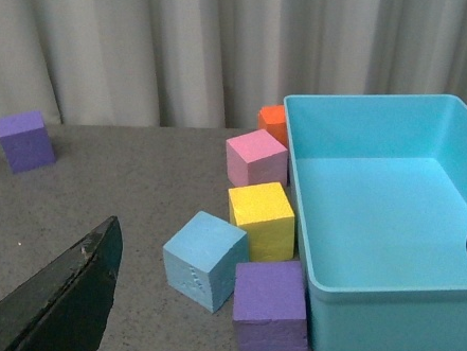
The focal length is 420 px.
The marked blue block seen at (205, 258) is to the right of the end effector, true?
Nope.

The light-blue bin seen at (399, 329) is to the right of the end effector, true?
Yep.

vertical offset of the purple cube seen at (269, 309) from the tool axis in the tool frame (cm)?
The gripper's vertical error to the purple cube seen at (269, 309), expressed in its own frame, is 22.3 cm down.

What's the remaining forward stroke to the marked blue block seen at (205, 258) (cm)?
20.5 cm along the approach axis.

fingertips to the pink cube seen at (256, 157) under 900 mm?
Yep.

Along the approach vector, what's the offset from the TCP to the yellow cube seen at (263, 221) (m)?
0.252 m more.

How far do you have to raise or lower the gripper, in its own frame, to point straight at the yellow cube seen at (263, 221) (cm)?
The up/down move of the end effector in its own frame that lines it up with the yellow cube seen at (263, 221) is 22.2 cm down.

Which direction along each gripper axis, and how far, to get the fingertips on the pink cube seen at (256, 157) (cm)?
The TCP reaches the pink cube seen at (256, 157) after a tool-frame translation of 0.3 cm left, 21.9 cm down and 36.3 cm forward.

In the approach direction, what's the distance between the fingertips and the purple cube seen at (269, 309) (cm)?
The purple cube seen at (269, 309) is 14.7 cm ahead.

